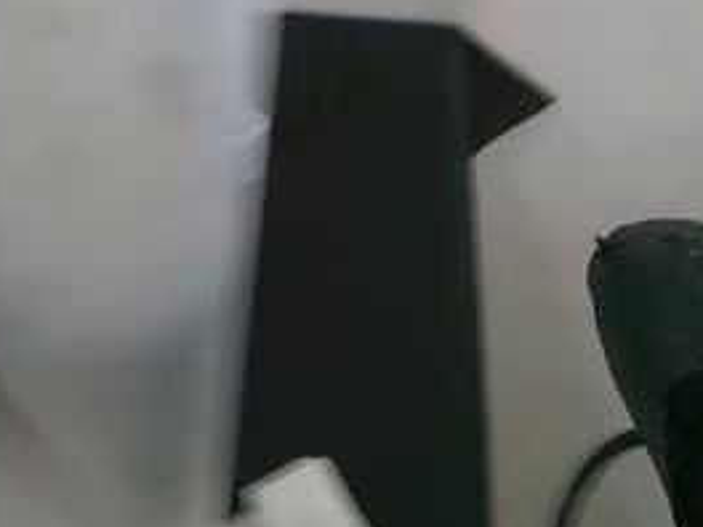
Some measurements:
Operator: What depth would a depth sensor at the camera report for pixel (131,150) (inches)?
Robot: 3.4 inches
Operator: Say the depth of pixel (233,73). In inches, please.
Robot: 3.5 inches
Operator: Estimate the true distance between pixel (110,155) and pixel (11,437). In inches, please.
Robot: 1.3 inches
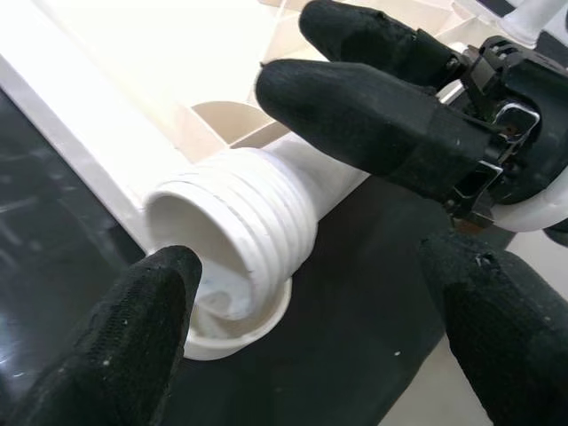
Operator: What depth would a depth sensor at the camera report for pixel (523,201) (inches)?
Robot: 4.7 inches
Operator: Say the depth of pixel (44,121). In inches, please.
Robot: 7.2 inches
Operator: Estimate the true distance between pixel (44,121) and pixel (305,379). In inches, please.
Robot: 7.2 inches
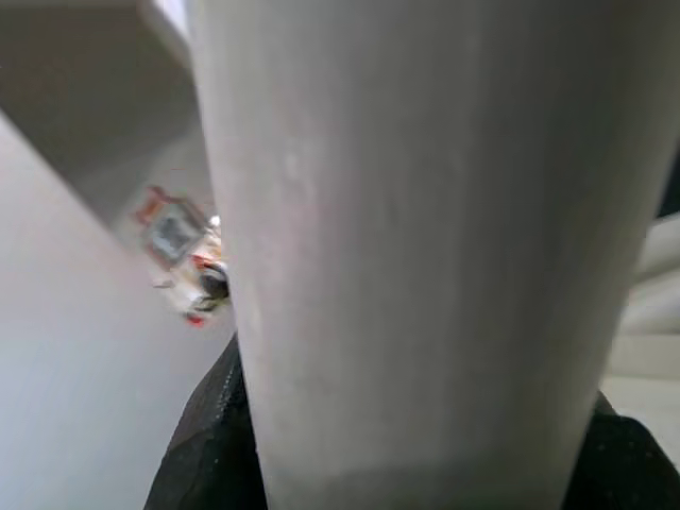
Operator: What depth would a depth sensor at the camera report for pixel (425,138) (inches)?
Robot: 1.7 inches
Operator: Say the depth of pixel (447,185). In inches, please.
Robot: 1.7 inches
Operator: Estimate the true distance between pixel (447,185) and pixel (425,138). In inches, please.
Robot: 0.2 inches
